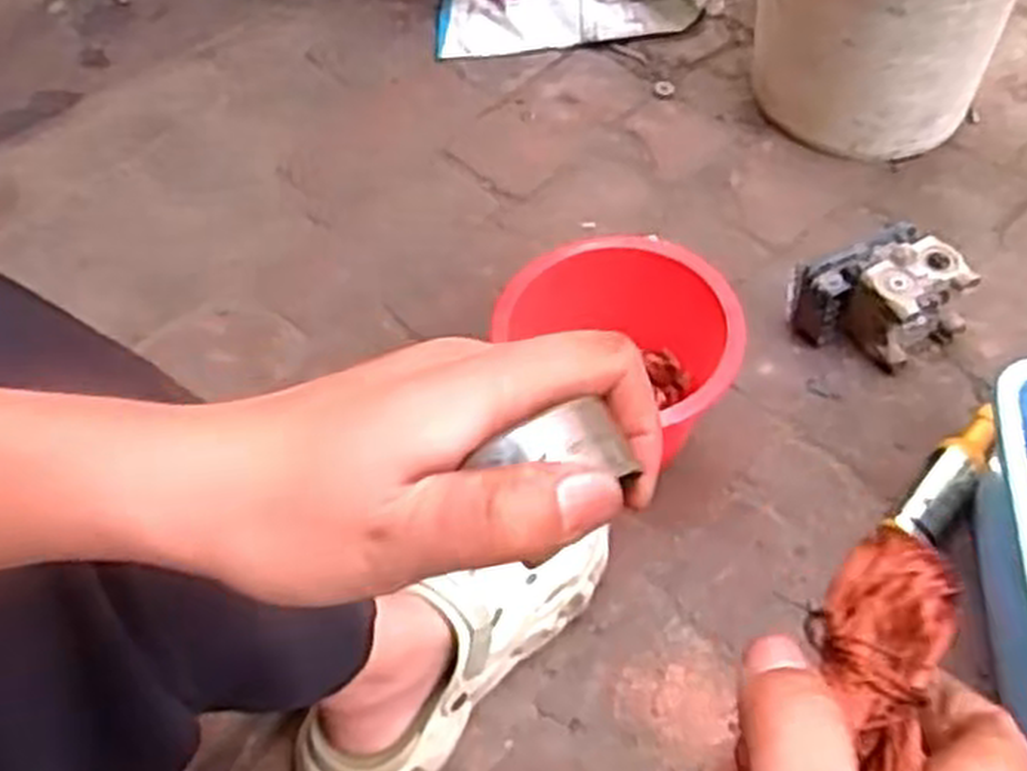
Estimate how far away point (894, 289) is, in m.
0.820
